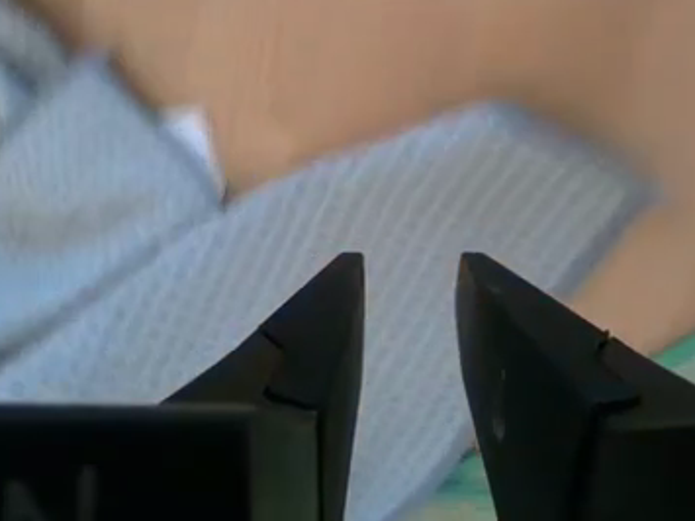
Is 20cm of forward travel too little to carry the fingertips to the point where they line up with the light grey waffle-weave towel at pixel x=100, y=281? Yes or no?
No.
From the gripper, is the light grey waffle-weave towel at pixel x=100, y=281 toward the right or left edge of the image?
left
